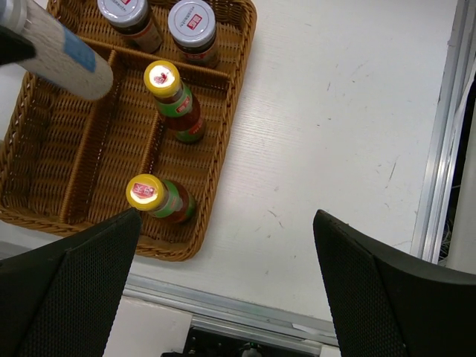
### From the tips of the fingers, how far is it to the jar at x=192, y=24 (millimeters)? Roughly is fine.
319 millimeters.

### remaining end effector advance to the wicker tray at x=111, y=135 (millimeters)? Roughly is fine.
262 millimeters.

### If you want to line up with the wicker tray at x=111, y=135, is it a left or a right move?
Left.

